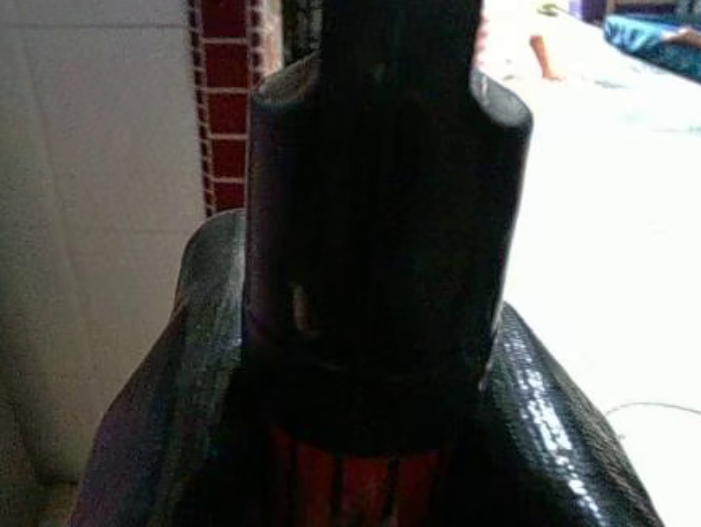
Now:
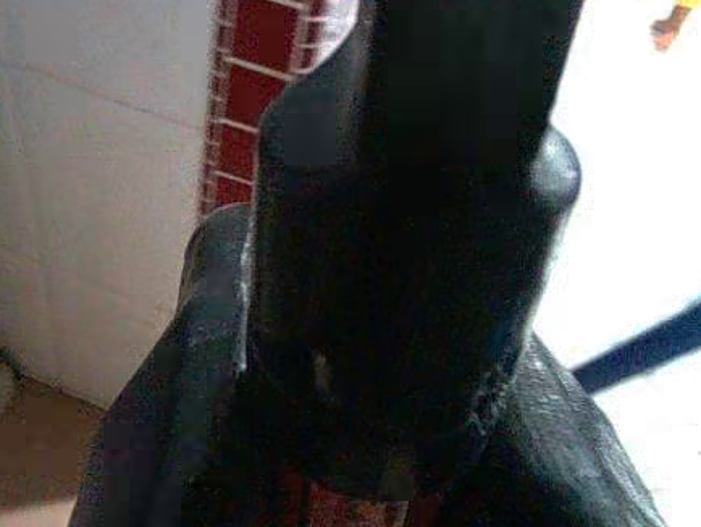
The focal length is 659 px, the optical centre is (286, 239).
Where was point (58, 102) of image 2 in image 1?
[110, 241]
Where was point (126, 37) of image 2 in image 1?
[152, 185]
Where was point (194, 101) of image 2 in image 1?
[201, 212]
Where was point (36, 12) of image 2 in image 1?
[91, 185]
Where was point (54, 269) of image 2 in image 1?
[115, 375]
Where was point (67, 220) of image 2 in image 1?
[122, 328]
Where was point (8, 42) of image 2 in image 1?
[72, 210]
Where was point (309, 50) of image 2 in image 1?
hidden
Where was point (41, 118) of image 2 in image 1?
[98, 256]
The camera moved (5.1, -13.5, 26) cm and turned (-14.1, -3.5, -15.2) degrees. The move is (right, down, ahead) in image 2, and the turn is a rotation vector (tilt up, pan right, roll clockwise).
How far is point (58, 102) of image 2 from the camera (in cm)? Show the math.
In image 1: (110, 241)
Lens distortion: small
Corrected for the turn = (110, 241) rotated by (14.1, 3.5, 15.2) degrees = (174, 36)
Disparity in x = 174 - 58 = 116 px
Pixels from centre = 174 - 286 = -112 px
Depth = (focal length * move right - pixels from centre * move ahead) / disparity = (659 * 5.1 - (-112) * 26) / 116 = (3360.9 - (-2912)) / 116 = 6272.9 / 116 = 54.1 cm
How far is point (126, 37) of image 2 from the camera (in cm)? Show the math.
In image 1: (152, 185)
Lens distortion: small
Corrected for the turn = (152, 185) rotated by (14.1, 3.5, 15.2) degrees = (228, -12)
Disparity in x = 228 - 126 = 102 px
Pixels from centre = 228 - 286 = -58 px
Depth = (focal length * move right - pixels from centre * move ahead) / disparity = (659 * 5.1 - (-58) * 26) / 102 = (3360.9 - (-1508)) / 102 = 4868.9 / 102 = 47.7 cm
